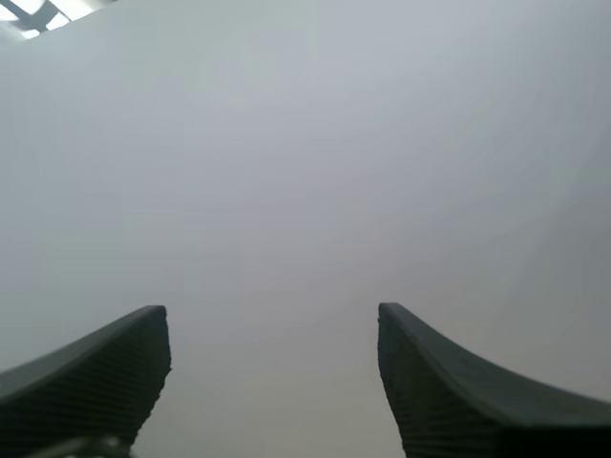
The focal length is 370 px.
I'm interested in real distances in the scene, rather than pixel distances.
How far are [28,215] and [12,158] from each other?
0.215ft

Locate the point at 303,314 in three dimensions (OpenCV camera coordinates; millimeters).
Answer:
(-11, 106, 458)

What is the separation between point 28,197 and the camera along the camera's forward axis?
0.425m

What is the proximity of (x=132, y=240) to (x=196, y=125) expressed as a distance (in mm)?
155

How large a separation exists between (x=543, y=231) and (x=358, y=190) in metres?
0.243

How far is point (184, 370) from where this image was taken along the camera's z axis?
459 millimetres

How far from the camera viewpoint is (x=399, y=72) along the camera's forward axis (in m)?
0.430

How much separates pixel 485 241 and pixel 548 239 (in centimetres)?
8.3

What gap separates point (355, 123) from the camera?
432mm

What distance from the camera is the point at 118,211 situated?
431mm

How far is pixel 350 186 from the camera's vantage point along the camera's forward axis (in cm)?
44.1

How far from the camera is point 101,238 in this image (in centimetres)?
43.4

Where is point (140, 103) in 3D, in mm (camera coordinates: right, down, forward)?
(-194, -141, 417)

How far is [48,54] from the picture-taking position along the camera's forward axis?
406 mm

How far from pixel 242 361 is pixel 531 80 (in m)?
0.489

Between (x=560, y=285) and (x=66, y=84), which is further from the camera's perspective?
(x=560, y=285)

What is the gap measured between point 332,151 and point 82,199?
0.296 m

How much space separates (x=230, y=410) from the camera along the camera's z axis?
46.9 cm

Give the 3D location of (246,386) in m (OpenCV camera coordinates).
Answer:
(-0.083, 0.201, 0.467)

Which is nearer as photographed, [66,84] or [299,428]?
[66,84]
